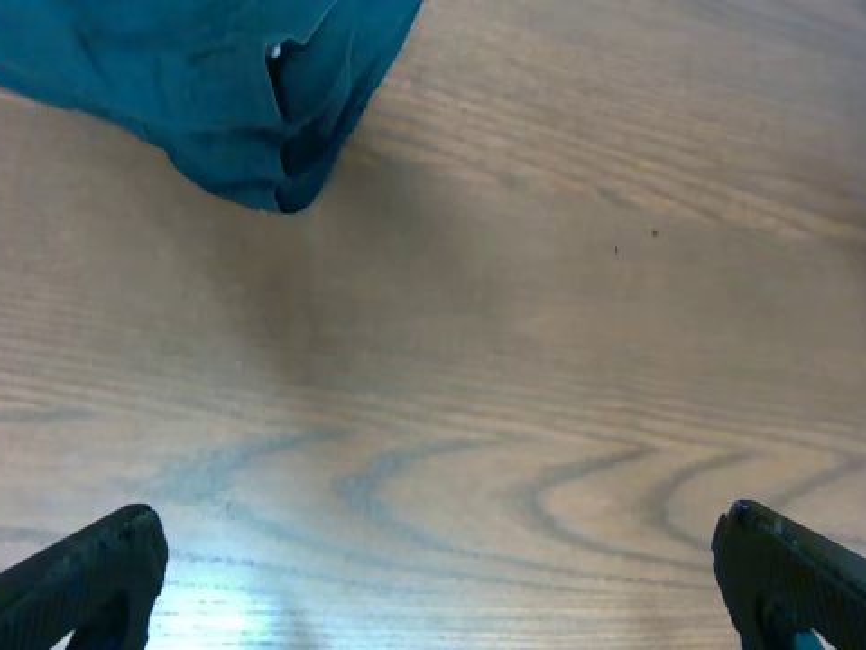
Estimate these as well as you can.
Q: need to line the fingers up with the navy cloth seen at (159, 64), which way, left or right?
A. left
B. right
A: A
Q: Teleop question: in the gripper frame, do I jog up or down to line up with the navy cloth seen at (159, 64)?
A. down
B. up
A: B
